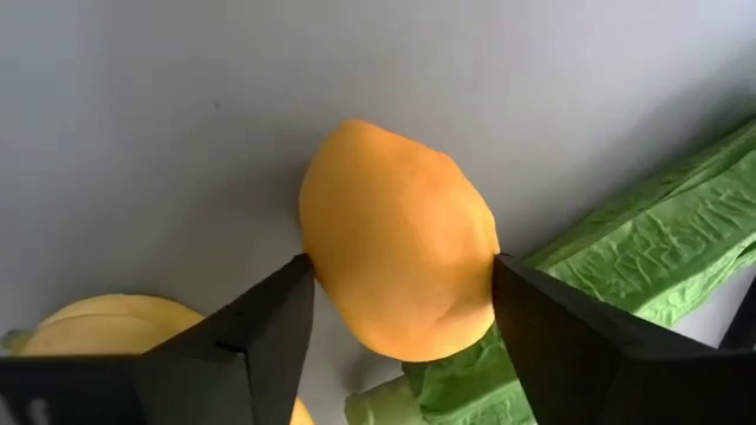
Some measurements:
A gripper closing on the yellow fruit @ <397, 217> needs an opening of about 5 centimeters.
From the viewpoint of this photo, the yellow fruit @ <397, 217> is 9 centimeters away.
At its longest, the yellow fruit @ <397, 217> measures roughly 7 centimeters.
